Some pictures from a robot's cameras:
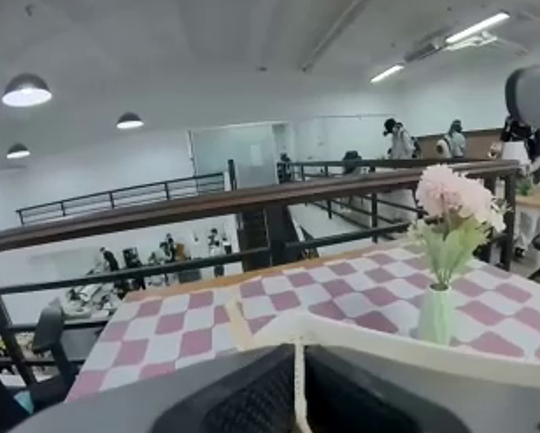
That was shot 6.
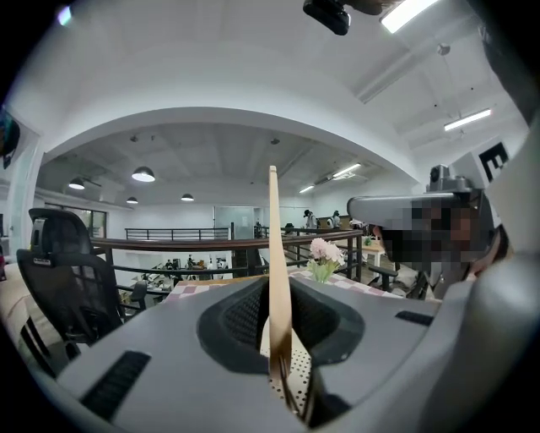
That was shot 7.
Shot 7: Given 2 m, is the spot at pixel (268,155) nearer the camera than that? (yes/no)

no

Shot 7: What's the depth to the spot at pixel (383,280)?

The spot at pixel (383,280) lies at roughly 0.78 m from the camera.

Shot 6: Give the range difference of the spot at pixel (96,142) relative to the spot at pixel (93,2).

The spot at pixel (96,142) is more remote from the camera than the spot at pixel (93,2) by 2.93 m.

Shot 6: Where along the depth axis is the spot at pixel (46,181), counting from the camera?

The spot at pixel (46,181) lies at roughly 5.45 m from the camera.

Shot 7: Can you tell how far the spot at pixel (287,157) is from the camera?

The depth of the spot at pixel (287,157) is 4.28 m.

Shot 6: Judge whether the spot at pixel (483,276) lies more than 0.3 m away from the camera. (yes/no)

yes

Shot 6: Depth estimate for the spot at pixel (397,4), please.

Along the camera's viewing axis, the spot at pixel (397,4) is 3.17 m out.

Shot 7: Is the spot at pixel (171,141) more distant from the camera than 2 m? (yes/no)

yes

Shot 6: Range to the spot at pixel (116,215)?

The spot at pixel (116,215) lies at roughly 0.91 m from the camera.

